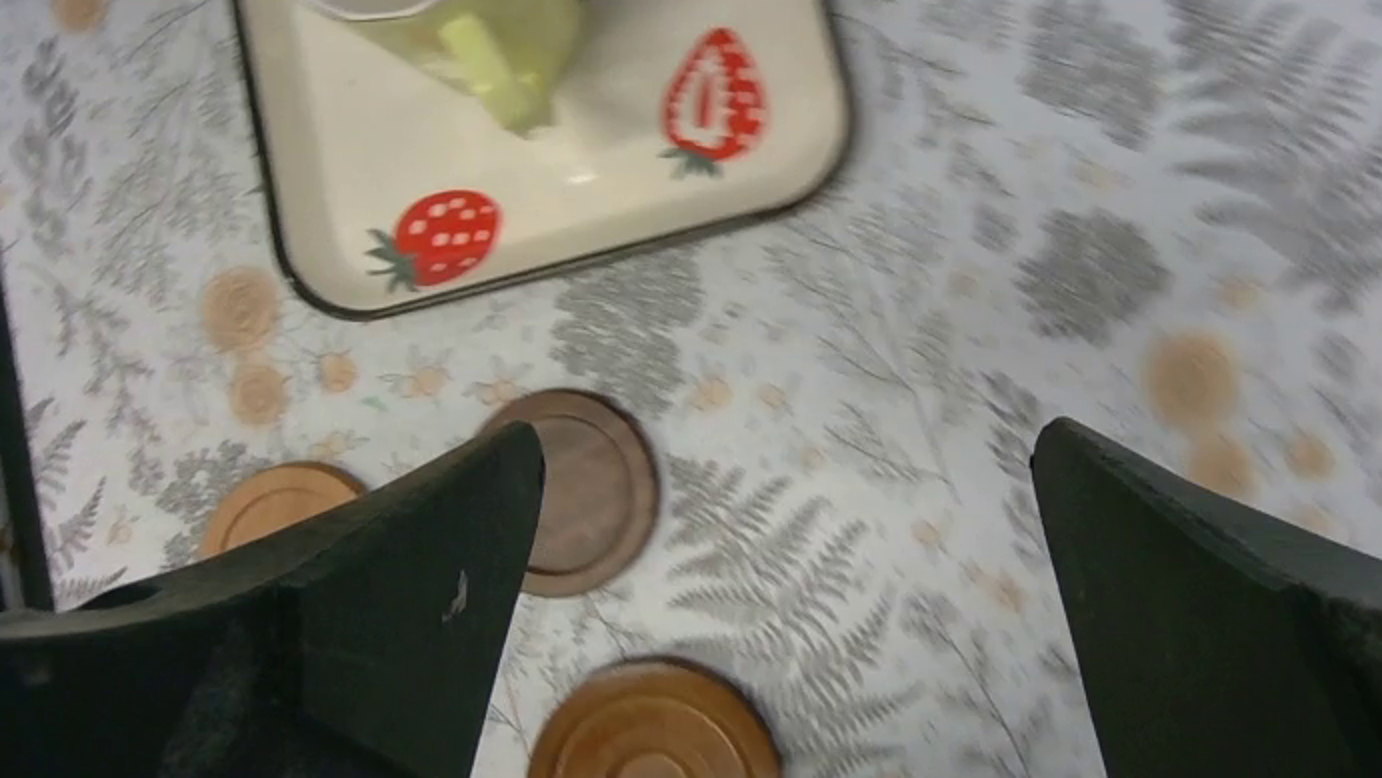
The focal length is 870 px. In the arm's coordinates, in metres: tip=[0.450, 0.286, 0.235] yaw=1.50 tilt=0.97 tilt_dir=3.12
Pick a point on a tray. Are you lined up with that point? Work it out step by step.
Tray: pixel (433, 207)
Going straight down, the gripper lands at: (830, 421)
Gap right in the image ≈ -0.179 m
Gap up in the image ≈ 0.097 m
Image right, in the arm's axes = (cos(yaw), sin(yaw)) = (cos(1.50), sin(1.50)) = (0.071, 0.997)
Image up, in the arm's axes = (-sin(yaw), cos(yaw)) = (-0.997, 0.071)
Move = gap right × image right + gap up × image up = -0.179 × (0.071, 0.997) + 0.097 × (-0.997, 0.071) = (-0.109, -0.172) m
Goal = tip + move = (0.450, 0.286) + (-0.109, -0.172) = (0.341, 0.114) m
Distance to move = √((-0.109)² + (-0.172)²) = 0.204 m
Lined up (within 0.02 m)? 0.204 ≥ 0.02, so no
